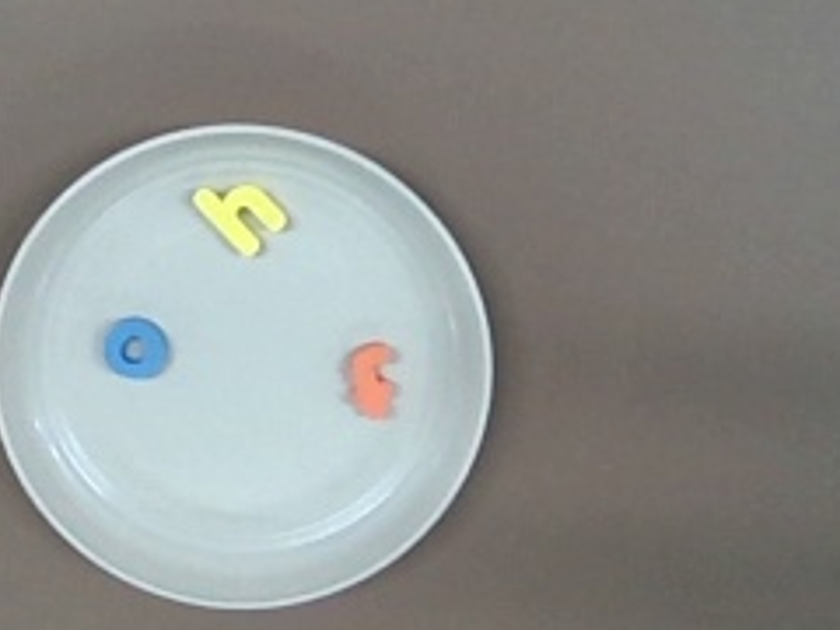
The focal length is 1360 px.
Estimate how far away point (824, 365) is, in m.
0.553
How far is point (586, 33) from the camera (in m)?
0.525
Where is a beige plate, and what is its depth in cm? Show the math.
Position in the image: (243, 491)
Endpoints: (243, 127), (243, 607)
Span in the image = 607 - 127 = 480 px
True span ≈ 19.9 cm
Depth = focal length × true span / span in the image = 1360 × 19.9 / 480 = 56.4 cm
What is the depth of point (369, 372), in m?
0.552
